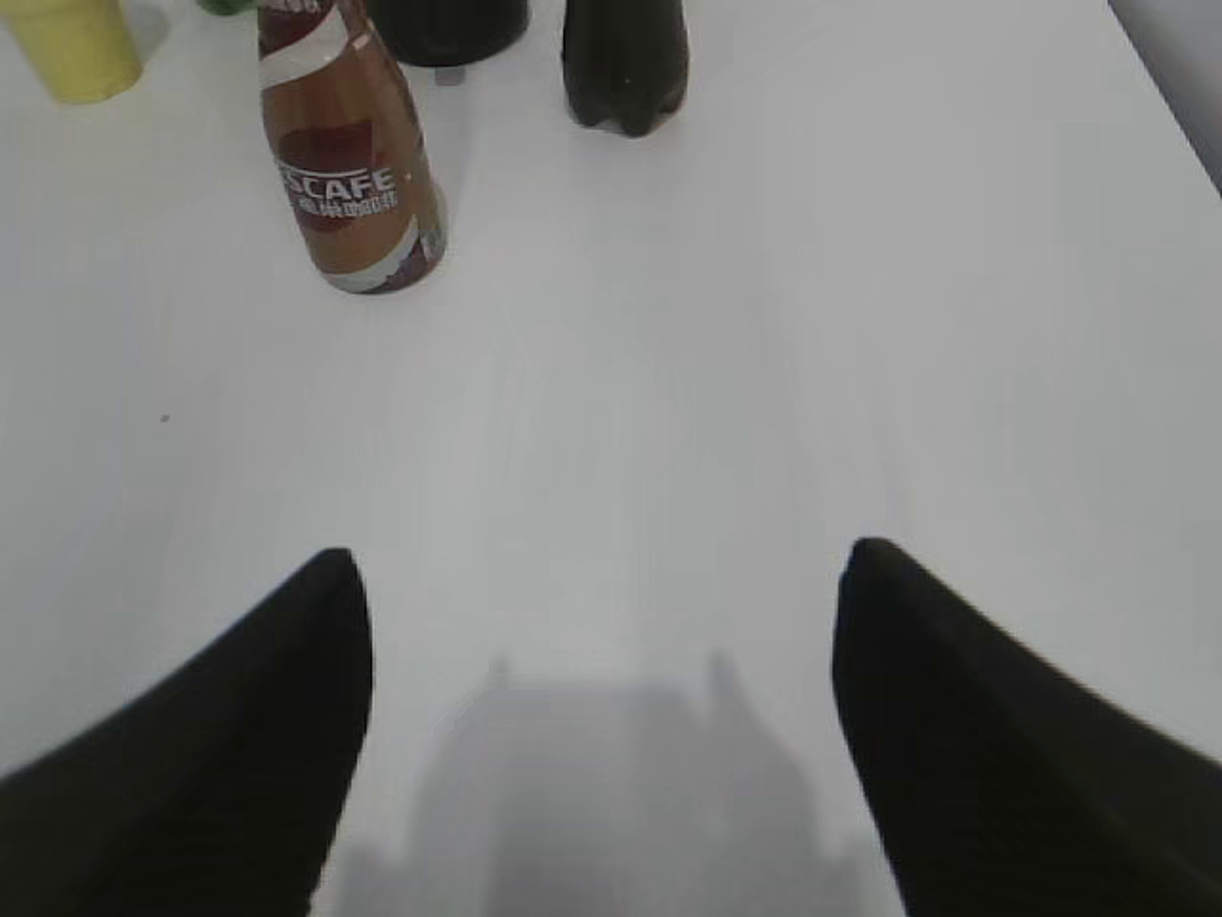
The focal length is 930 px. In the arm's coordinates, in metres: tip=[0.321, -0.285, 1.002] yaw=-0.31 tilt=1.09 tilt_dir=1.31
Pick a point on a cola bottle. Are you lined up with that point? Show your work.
Cola bottle: pixel (426, 33)
Going straight down, the gripper lands at: (647, 883)
Offset right in the picture ~ -0.090 m
Offset up in the picture ~ 0.371 m
Picture right, in the arm's axes = (cos(yaw), sin(yaw)) = (cos(-0.31), sin(-0.31)) = (0.952, -0.305)
Picture up, in the arm's axes = (-sin(yaw), cos(yaw)) = (0.305, 0.952)
Move = offset right * picture right + offset up * picture up = -0.090 * (0.952, -0.305) + 0.371 * (0.305, 0.952) = (0.027, 0.381) m
Target = tip + move = (0.321, -0.285) + (0.027, 0.381) = (0.348, 0.096) m
Length of the move = sqrt(0.027**2 + 0.381**2) = 0.382 m
Lined up (within 0.02 m)? 0.382 >= 0.02, so no
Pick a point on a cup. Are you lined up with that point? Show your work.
Cup: pixel (73, 39)
Going straight down, the gripper lands at: (647, 883)
Offset right in the picture ~ -0.246 m
Offset up in the picture ~ 0.353 m
Picture right, in the arm's axes = (cos(yaw), sin(yaw)) = (cos(-0.31), sin(-0.31)) = (0.952, -0.305)
Picture up, in the arm's axes = (-sin(yaw), cos(yaw)) = (0.305, 0.952)
Move = offset right * picture right + offset up * picture up = -0.246 * (0.952, -0.305) + 0.353 * (0.305, 0.952) = (-0.127, 0.411) m
Target = tip + move = (0.321, -0.285) + (-0.127, 0.411) = (0.194, 0.126) m
Length of the move = sqrt((-0.127)**2 + 0.411**2) = 0.430 m
Lined up (within 0.02 m)? 0.430 >= 0.02, so no
